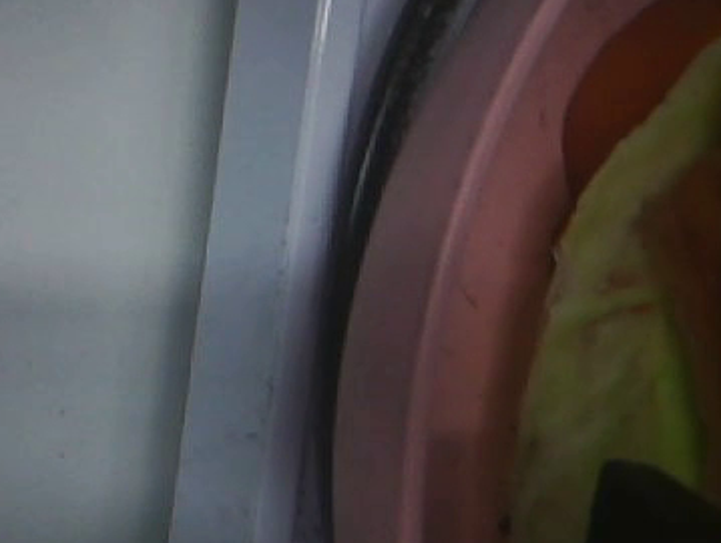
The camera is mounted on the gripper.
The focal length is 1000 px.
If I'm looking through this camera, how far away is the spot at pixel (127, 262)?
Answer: approximately 19.2 centimetres
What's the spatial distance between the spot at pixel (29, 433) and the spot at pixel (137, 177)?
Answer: approximately 5.3 centimetres
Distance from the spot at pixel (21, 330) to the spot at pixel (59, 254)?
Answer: approximately 1.6 centimetres
